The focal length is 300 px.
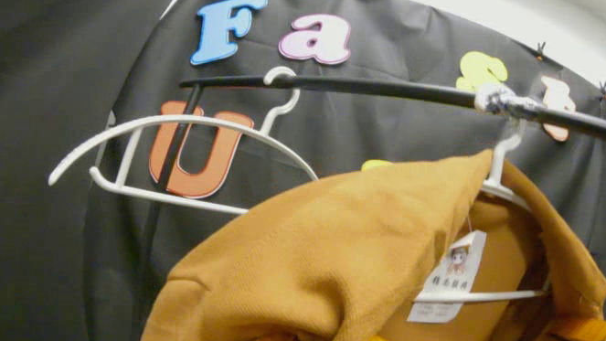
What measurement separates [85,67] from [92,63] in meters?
0.027

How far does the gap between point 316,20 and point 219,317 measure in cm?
92.0

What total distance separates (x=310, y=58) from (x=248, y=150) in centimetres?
34.2

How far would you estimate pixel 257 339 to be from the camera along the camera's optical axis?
4.08 inches

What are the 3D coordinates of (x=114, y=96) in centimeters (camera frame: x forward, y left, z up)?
(72.0, 56.3, 25.8)

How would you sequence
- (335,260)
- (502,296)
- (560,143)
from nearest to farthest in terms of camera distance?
(335,260) < (502,296) < (560,143)

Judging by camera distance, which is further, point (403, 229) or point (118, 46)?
point (118, 46)

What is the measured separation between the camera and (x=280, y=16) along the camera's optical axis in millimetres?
811

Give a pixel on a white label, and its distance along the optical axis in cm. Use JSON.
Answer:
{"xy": [450, 278], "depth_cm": 17.0}

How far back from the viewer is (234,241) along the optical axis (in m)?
0.146

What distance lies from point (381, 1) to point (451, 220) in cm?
98.3

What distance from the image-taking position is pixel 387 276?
0.330ft

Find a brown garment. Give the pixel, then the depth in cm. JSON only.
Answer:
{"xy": [322, 263], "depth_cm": 10.4}

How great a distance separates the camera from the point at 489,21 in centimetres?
77.8

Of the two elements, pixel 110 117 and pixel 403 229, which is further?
pixel 110 117

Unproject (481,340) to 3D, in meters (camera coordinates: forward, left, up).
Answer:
(0.161, -0.139, -0.151)

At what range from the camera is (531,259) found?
0.164 meters

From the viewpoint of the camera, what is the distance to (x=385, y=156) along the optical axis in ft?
2.325

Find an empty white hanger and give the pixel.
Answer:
(175, 154)

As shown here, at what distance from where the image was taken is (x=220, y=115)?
77.2 centimetres
